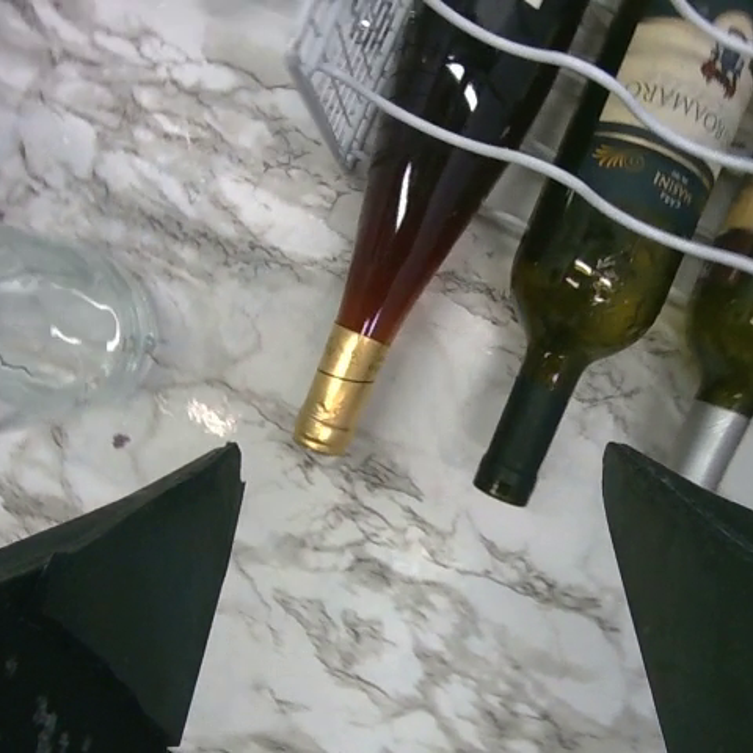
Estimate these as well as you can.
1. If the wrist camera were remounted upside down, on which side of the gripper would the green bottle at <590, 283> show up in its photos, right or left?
Left
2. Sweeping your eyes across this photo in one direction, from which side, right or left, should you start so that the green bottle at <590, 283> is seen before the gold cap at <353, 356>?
Right
